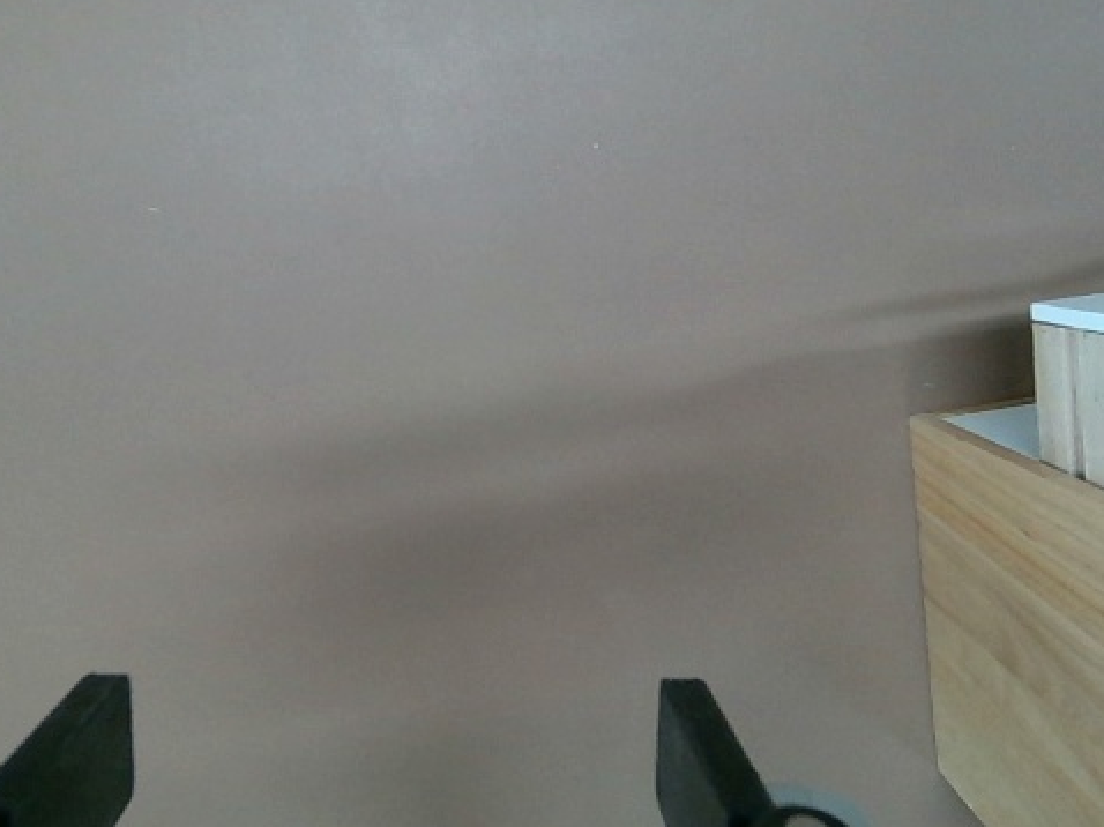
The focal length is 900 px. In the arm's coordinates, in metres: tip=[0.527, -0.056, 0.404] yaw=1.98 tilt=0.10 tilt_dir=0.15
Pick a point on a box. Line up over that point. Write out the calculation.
Box: pixel (1056, 580)
Where the gripper would land: (456, 334)
Gap right in the picture ≈ 0.302 m
Gap up in the picture ≈ -0.107 m
Picture right, in the arm's axes = (cos(yaw), sin(yaw)) = (cos(1.98), sin(1.98)) = (-0.398, 0.917)
Picture up, in the arm's axes = (-sin(yaw), cos(yaw)) = (-0.917, -0.398)
Move = gap right × picture right + gap up × picture up = 0.302 × (-0.398, 0.917) + (-0.107) × (-0.917, -0.398) = (-0.022, 0.320) m
New position = tip + move = (0.527, -0.056) + (-0.022, 0.320) = (0.505, 0.264) m
Distance to move = √((-0.022)² + 0.320²) = 0.321 m
Already lined up (within 0.02 m)? 0.321 ≥ 0.02, so no
